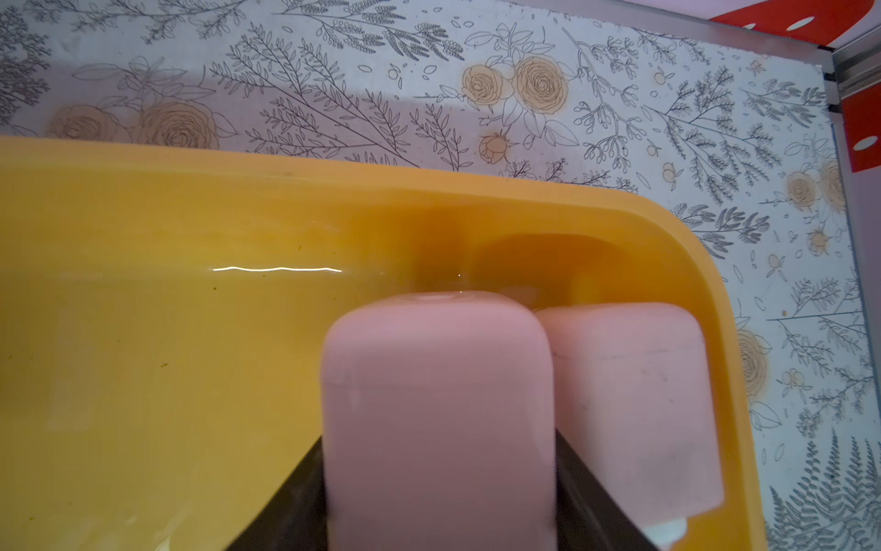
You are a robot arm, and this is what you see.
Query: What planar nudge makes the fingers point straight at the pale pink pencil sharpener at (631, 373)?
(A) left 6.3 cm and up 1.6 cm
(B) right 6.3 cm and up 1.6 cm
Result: B
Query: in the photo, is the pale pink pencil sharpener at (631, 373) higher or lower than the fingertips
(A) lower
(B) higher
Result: B
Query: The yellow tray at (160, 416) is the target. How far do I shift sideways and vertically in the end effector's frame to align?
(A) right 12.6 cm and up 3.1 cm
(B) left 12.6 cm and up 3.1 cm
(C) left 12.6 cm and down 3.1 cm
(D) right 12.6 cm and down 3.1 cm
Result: C
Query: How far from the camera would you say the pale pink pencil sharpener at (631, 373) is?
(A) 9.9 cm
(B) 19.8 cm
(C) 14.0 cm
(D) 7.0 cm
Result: A
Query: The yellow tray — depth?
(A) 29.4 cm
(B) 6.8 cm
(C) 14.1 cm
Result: C
